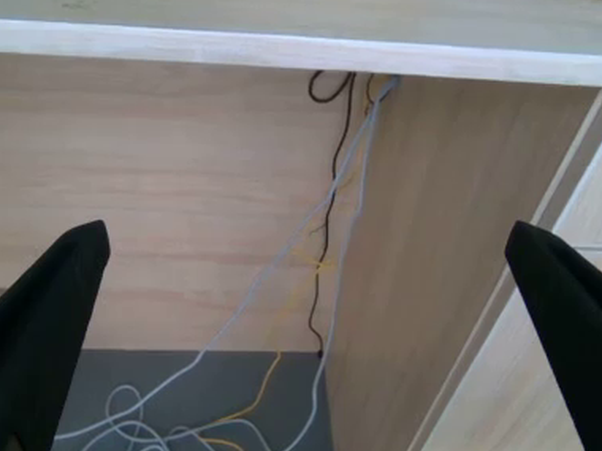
Estimate depth: point (341, 344).
A: 42.5 in B: 22.1 in
Answer: A: 42.5 in
What's the range from the camera to point (144, 342)?
A: 48.7 in B: 12.0 in C: 24.1 in
Answer: A: 48.7 in
distance from camera to point (111, 377)?
A: 82.5 in B: 47.0 in
Answer: B: 47.0 in
How far does the camera sit from point (49, 18)?
A: 10.1 in B: 5.0 in
Answer: A: 10.1 in
Give the range difference of point (118, 241) relative to point (468, 68).
A: 55.7 in B: 29.1 in C: 204.2 in D: 106.6 in
Answer: B: 29.1 in
Let me know the depth of point (598, 154).
A: 14.4 in B: 7.3 in
Answer: A: 14.4 in
For the log: distance between point (341, 344) and point (118, 241)?
A: 31.7 in B: 19.8 in
Answer: B: 19.8 in
I'd like to know the distance between point (49, 18) and point (144, 342).
A: 42.7 in B: 85.4 in
Answer: A: 42.7 in
